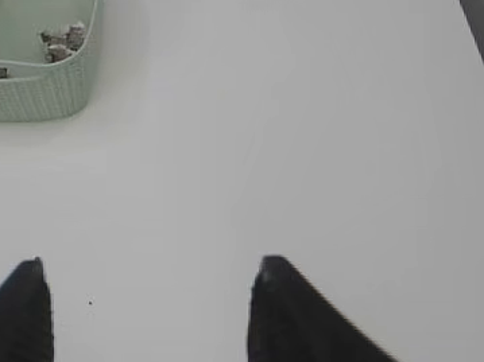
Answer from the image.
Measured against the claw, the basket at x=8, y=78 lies left.
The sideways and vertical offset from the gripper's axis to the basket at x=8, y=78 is 10.6 centimeters to the left and 10.9 centimeters down.
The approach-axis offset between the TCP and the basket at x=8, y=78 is 42.3 centimeters.
